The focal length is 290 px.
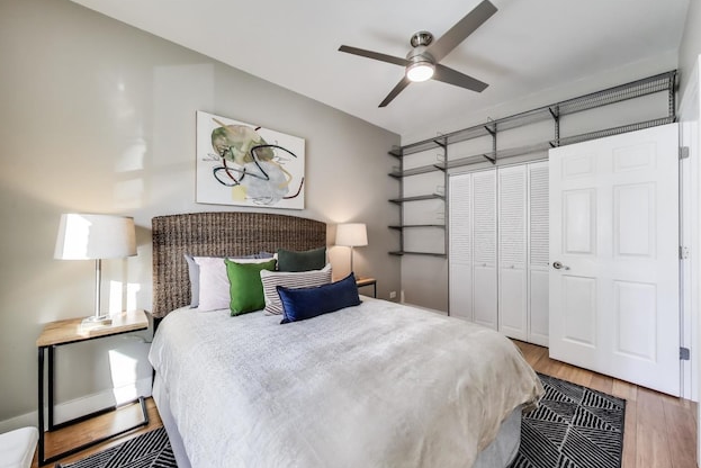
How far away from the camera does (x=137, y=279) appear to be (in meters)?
2.22

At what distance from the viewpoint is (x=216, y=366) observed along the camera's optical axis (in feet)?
4.33

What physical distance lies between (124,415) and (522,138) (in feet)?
14.6

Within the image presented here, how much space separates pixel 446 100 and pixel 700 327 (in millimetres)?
2862

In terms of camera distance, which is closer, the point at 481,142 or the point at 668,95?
the point at 668,95

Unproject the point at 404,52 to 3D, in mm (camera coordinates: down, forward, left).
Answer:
(-1556, 2438, -464)

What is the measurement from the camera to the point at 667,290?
2.18m

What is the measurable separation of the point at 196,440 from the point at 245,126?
2.50 meters

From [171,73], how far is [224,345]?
2249mm

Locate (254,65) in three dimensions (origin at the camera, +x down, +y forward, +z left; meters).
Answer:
(-1.58, 2.68, 0.90)

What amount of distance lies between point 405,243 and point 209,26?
11.3 feet

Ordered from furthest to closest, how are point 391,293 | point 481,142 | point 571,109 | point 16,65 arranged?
point 391,293
point 481,142
point 571,109
point 16,65

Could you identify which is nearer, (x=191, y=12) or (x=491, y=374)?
(x=491, y=374)

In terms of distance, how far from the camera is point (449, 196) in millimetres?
3816

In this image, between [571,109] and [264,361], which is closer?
[264,361]

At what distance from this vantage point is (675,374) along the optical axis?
2150 millimetres

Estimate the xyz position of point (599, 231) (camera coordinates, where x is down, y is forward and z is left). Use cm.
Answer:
(-3, 249, -217)

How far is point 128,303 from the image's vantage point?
7.14 feet

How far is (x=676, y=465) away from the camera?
5.07 ft

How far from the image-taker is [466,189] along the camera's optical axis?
3641 millimetres

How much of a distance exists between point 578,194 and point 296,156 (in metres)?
2.77

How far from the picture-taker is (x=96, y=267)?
198 centimetres

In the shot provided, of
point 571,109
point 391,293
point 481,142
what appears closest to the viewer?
point 571,109
